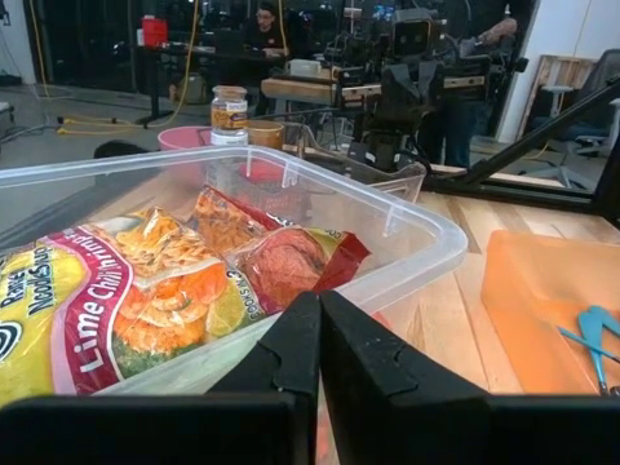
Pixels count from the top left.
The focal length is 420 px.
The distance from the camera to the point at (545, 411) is 36 mm.
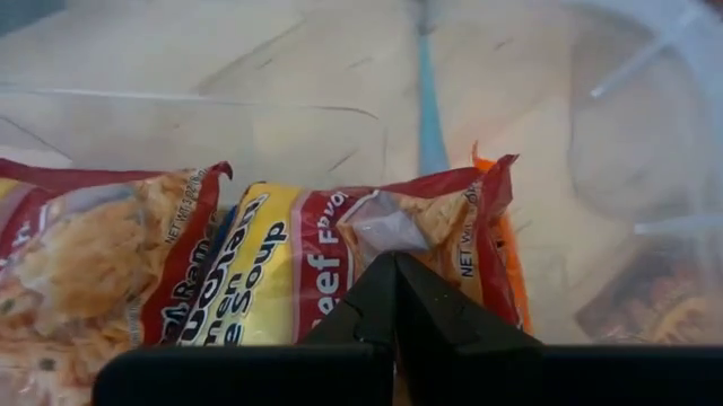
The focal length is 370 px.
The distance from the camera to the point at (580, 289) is 206 mm.
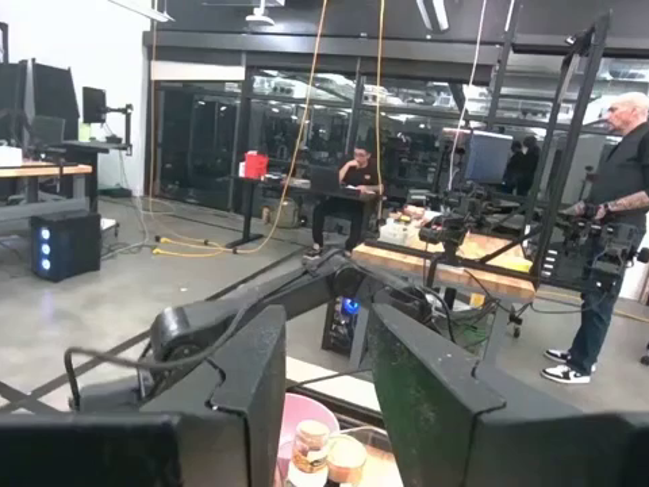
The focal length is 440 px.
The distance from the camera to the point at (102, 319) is 2927 mm.
